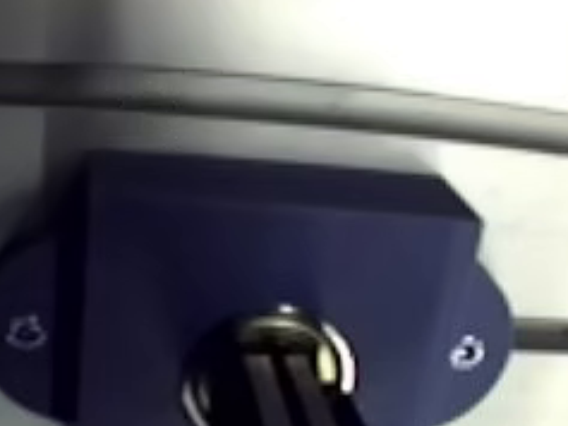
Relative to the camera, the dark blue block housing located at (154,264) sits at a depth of 17 centimetres.
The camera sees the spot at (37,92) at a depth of 18 centimetres.
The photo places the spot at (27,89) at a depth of 18 centimetres.
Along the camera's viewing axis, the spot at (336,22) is 18 centimetres out.
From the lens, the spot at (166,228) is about 16 centimetres away.
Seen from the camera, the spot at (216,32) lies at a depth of 18 centimetres.
